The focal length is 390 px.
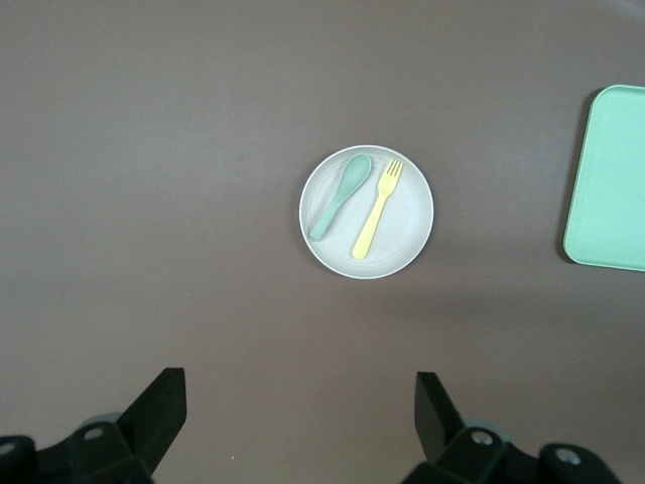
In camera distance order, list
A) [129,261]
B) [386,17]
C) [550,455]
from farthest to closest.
[129,261]
[386,17]
[550,455]

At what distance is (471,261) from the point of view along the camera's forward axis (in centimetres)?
59.9

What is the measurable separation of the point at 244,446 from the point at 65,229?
0.444 meters

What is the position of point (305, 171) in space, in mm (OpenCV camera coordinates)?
(-30, -112, 590)

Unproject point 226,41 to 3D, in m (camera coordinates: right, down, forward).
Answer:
(-0.146, -0.301, 0.570)

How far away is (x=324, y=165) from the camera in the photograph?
576 mm

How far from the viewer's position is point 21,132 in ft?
1.920

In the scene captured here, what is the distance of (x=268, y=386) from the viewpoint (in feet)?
2.030

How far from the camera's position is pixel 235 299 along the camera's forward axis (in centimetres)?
60.7

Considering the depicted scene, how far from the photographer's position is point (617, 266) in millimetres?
592

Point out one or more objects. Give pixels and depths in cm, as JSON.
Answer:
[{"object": "plate", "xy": [406, 223], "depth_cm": 59.2}]

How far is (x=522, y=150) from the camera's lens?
58.2 centimetres

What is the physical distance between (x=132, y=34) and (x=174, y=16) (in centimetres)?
6.8

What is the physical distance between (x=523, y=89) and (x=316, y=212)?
356 millimetres

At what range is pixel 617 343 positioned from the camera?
0.608m

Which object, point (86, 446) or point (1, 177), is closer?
point (86, 446)

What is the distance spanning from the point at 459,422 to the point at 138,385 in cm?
63.1

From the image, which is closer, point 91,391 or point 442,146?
point 442,146
